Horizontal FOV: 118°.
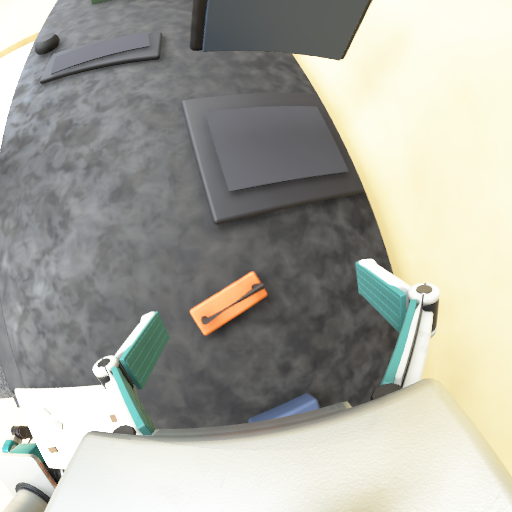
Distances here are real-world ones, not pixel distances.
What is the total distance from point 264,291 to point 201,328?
0.405ft

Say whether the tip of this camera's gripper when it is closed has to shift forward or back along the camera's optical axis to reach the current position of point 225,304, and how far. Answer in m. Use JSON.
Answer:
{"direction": "forward", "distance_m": 0.231}

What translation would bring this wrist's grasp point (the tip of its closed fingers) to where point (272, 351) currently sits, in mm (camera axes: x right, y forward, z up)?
(29, 258, -140)

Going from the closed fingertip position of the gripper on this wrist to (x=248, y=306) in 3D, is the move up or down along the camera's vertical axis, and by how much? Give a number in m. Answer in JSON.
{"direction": "down", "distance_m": 0.052}

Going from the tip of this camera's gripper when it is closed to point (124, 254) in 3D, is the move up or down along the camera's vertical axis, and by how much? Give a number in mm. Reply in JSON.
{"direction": "up", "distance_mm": 36}

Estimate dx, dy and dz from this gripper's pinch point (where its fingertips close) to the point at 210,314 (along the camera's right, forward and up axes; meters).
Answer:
(-0.075, 0.222, -0.062)

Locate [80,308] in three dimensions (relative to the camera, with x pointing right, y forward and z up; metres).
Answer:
(-0.306, 0.350, -0.091)

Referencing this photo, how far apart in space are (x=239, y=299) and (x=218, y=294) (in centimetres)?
5.0

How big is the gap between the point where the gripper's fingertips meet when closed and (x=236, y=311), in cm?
24.3

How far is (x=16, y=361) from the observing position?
0.287 m

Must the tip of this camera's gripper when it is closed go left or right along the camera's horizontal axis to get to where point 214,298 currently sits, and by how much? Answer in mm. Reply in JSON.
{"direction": "left", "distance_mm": 69}

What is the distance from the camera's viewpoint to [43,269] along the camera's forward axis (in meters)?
0.338

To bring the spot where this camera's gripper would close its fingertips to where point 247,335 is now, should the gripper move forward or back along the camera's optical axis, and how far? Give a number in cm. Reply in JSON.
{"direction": "forward", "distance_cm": 25.1}

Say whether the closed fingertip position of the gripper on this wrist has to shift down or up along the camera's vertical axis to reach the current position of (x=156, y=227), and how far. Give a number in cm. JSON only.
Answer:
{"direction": "up", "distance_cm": 8.3}

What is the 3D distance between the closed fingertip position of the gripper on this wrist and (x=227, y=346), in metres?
0.274

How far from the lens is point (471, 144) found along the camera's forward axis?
35.6 cm

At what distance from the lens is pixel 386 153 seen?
1.982 feet

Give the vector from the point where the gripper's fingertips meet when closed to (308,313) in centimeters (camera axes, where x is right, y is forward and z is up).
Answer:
(9.9, 28.8, -7.7)

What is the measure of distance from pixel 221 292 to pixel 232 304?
0.151 ft

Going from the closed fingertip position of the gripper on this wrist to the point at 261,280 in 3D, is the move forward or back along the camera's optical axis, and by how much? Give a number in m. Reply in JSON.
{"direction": "forward", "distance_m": 0.274}
